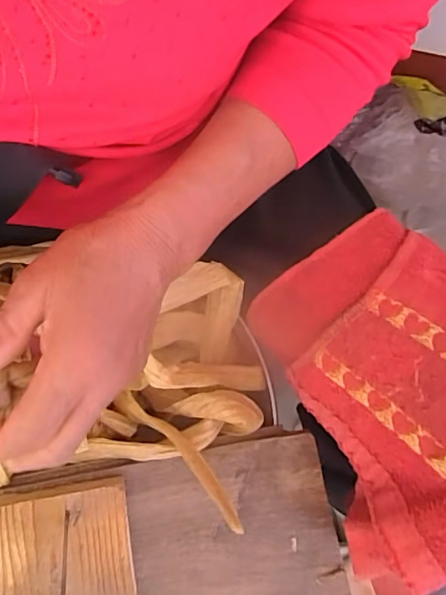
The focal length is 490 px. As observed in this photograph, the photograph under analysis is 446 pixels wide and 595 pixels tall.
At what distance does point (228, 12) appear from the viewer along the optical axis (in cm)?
21.0

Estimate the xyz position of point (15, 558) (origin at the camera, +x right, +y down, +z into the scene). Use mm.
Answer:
(-138, 167, 321)

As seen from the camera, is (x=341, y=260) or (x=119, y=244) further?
(x=341, y=260)

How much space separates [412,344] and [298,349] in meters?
0.069

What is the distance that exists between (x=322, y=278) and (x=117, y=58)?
191 mm

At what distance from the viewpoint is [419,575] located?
28.6cm

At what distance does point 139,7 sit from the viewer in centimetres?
19.4

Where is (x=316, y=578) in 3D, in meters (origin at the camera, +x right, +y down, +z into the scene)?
(0.057, 0.189, 0.377)

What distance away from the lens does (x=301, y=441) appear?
380 mm

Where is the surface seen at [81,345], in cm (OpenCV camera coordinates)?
(-6.6, 2.0, 21.8)

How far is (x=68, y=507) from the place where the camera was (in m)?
0.330

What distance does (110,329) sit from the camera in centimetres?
22.6

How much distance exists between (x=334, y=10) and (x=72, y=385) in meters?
0.230

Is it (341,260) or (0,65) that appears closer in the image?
(0,65)

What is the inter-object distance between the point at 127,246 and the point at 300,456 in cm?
22.4

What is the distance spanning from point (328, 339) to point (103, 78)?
0.204 meters

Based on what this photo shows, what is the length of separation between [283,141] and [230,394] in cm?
17.8

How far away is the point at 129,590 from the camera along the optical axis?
13.18 inches

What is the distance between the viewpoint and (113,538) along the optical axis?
0.335 m

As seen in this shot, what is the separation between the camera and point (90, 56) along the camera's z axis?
0.692 feet
